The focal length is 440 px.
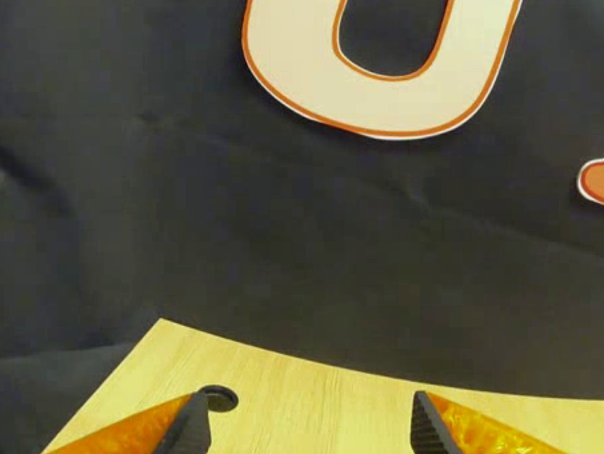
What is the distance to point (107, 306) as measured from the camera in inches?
22.61

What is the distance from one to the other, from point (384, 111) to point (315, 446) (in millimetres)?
453

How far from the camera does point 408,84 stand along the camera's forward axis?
378 millimetres

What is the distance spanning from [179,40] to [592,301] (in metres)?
0.62

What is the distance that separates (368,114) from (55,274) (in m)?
0.48

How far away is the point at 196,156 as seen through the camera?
0.46 m

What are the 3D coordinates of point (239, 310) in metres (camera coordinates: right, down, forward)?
(-0.086, 0.129, 0.570)

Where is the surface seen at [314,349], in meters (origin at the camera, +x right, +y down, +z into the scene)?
(0.016, 0.199, 0.590)

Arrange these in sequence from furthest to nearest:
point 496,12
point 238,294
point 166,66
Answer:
1. point 238,294
2. point 166,66
3. point 496,12

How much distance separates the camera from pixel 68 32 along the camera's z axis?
38.8 centimetres

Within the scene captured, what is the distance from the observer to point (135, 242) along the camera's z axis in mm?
532

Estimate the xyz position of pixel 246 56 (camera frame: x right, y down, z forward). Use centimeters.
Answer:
(-5.7, -19.3, 39.5)

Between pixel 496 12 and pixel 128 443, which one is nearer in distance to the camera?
pixel 128 443

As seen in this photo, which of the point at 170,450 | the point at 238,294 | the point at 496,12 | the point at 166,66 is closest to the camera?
the point at 170,450

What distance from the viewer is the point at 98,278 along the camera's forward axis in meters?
0.55

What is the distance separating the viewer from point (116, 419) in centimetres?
43.0

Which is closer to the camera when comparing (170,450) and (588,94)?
(170,450)

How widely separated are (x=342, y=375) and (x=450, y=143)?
1.396 feet

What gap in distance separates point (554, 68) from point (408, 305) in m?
0.36

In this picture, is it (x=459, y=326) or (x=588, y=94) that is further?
(x=459, y=326)

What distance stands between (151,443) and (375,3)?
406mm

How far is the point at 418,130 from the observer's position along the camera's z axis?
39.9cm

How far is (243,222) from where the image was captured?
495 mm
